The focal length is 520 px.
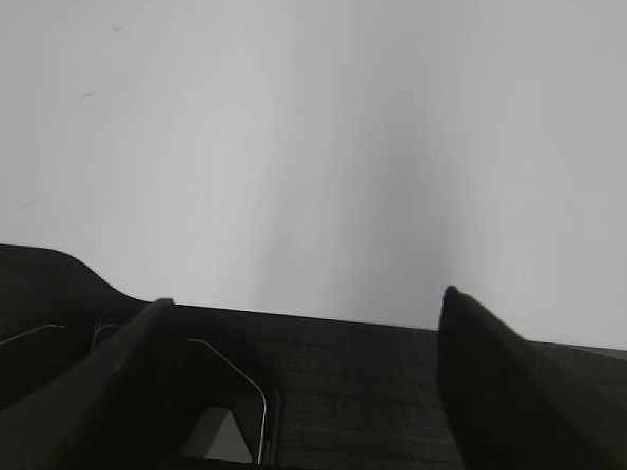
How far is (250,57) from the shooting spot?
318 mm

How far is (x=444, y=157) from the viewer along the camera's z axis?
315mm

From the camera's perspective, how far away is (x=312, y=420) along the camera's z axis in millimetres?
958

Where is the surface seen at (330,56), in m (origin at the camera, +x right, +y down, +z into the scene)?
(0.010, -0.111, 0.319)

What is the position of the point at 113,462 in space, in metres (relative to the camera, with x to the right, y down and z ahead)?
(-0.032, 0.036, 0.083)

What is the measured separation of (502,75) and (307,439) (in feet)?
2.638

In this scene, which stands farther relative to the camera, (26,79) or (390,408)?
(390,408)

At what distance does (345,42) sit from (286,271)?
0.147 metres

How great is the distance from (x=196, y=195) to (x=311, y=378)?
71.6cm

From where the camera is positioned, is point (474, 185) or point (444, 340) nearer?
point (444, 340)

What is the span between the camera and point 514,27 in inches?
12.75

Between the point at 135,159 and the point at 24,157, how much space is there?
6.4cm

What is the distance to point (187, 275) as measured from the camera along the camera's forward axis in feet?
0.995

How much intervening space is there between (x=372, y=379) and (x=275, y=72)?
2.472ft

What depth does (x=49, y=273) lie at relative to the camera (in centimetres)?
98.8

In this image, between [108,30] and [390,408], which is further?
[390,408]

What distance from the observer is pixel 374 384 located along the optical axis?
0.962 meters

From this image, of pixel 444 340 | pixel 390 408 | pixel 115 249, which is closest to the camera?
pixel 444 340

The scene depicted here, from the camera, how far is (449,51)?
32.1 centimetres

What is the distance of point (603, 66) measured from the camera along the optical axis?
0.323 m

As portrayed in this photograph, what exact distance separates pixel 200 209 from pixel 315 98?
9.7cm

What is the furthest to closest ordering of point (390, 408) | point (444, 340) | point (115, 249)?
point (390, 408)
point (115, 249)
point (444, 340)

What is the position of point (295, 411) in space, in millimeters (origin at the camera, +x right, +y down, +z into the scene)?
(-33, 322, 957)
